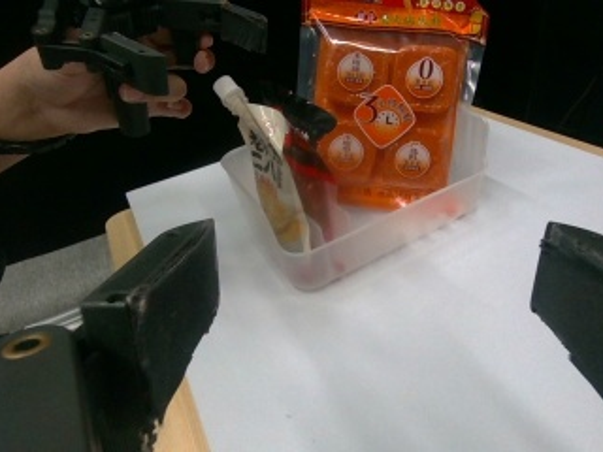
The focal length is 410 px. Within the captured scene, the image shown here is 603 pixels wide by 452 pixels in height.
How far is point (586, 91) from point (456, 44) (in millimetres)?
1298

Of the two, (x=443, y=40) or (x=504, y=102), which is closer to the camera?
(x=443, y=40)

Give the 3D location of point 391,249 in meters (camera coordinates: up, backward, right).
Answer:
(-0.022, -0.378, 0.084)

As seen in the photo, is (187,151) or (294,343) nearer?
(294,343)

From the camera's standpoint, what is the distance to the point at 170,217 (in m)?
0.51

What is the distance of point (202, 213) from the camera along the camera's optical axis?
1.650 feet

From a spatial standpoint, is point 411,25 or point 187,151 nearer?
point 411,25

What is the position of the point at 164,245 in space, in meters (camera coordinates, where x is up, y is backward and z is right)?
(-0.004, -0.077, -0.025)

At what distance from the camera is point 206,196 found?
1.750 ft

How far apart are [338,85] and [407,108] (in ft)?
0.24

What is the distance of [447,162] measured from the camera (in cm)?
41.3

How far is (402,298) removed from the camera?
1.104ft

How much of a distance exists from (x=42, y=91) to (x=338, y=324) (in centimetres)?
28.8

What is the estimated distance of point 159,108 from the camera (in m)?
0.36

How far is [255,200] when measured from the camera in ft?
1.09

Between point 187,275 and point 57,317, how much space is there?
1560mm

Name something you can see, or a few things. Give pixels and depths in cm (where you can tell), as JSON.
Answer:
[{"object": "white spouted pouch", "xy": [264, 185], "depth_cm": 35.2}, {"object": "dark red-and-black pouch", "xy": [308, 164], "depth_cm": 33.5}, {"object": "clear plastic bin", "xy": [379, 234]}]

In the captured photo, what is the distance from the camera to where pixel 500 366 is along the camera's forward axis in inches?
10.61
